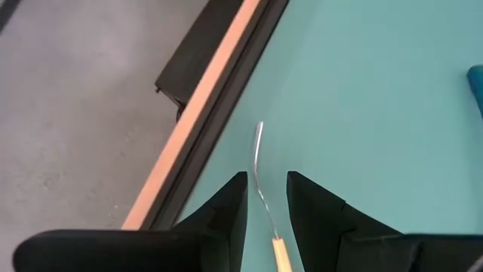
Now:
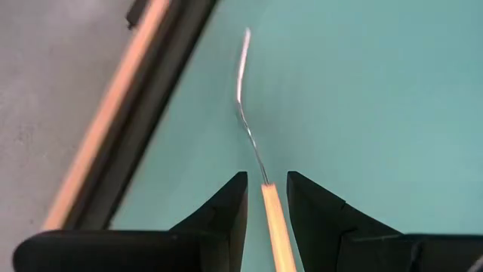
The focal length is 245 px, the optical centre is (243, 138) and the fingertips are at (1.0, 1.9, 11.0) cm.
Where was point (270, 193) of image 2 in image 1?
[279, 245]
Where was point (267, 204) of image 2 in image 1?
[276, 253]
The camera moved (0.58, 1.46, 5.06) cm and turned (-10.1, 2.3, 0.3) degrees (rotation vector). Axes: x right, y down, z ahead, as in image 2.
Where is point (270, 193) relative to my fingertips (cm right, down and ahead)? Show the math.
In image 1: (279, 245)
Lens distortion: small
With the camera's turn undone = (279, 245) rotated by (10.1, -2.3, -0.3) degrees = (268, 196)
Shift in y = 196 - 193 = 3 px, too small to triangulate
Depth by eye ≈ 14.9 cm
Right of the camera = (x - centre x) · depth / focal length = (270 - 243) · 14.9 / 245 = 1.6 cm
Down from the camera = (y - centre y) · depth / focal length = (193 - 138) · 14.9 / 245 = 3.3 cm
From the fingertips = (right, down, depth) - fingertips = (1.6, 3.3, 14.9) - (1.0, 1.9, 11.0) = (0.6, 1.4, 3.9) cm
Between the fingers? no
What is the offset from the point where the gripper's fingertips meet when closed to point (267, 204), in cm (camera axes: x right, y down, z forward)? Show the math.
In image 1: (276, 253)
Lens distortion: small
With the camera's turn undone = (276, 253) rotated by (10.1, -2.3, -0.3) degrees = (265, 203)
Shift in x = 265 - 267 = -2 px, too small to triangulate
Depth by eye ≈ 14.9 cm
Right of the camera = (x - centre x) · depth / focal length = (267 - 243) · 14.9 / 245 = 1.5 cm
Down from the camera = (y - centre y) · depth / focal length = (204 - 138) · 14.9 / 245 = 4.0 cm
From the fingertips = (right, down, depth) - fingertips = (1.5, 4.0, 14.9) - (1.0, 1.9, 11.0) = (0.5, 2.1, 3.9) cm
Between the fingers? no
